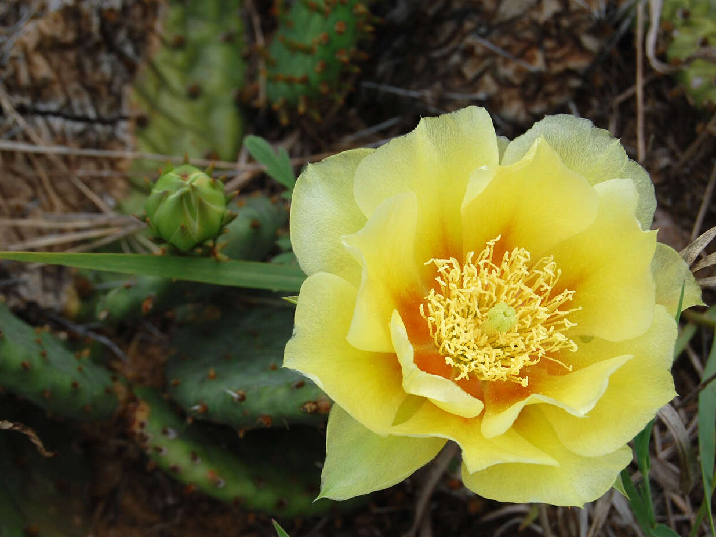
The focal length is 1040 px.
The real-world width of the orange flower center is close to 3 cm.
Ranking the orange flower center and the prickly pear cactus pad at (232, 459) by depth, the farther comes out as the prickly pear cactus pad.
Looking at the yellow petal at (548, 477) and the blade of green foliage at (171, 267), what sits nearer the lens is the yellow petal.
